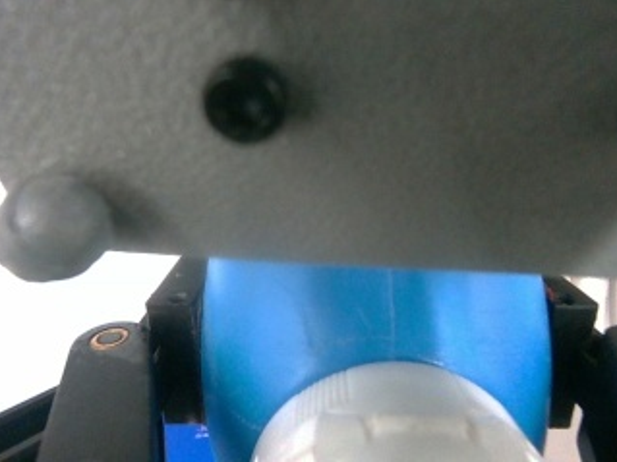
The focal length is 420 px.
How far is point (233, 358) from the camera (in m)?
0.072
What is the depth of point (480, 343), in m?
0.068
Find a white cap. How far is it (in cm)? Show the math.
Pixel: (387, 410)
Endpoints: (277, 411), (505, 411)
Apparent size = 505 - 277 = 228 px
Actual size ≈ 3.2 cm
Depth = focal length * actual size / apparent size = 420 * 3.2 / 228 = 5.9 cm
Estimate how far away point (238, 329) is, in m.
0.072
